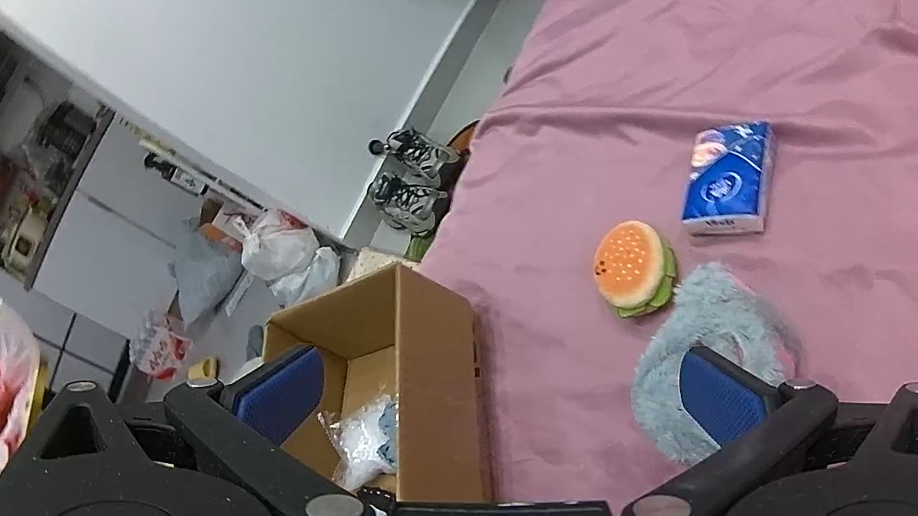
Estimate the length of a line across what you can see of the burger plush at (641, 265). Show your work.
Actual span ≈ 5.1 cm
Endpoints: (601, 295), (668, 245)
Apparent span = √((668 − 601)² + (295 − 245)²) = 84 px
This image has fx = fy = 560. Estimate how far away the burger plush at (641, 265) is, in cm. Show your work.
Depth = focal length × actual span / apparent span = 560 × 5.1 / 84 = 34.0 cm
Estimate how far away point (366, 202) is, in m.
1.45
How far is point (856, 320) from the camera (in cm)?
23.8
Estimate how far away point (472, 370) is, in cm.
37.5
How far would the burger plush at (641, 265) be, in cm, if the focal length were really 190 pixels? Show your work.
Depth = focal length × actual span / apparent span = 190 × 5.1 / 84 = 11.5 cm
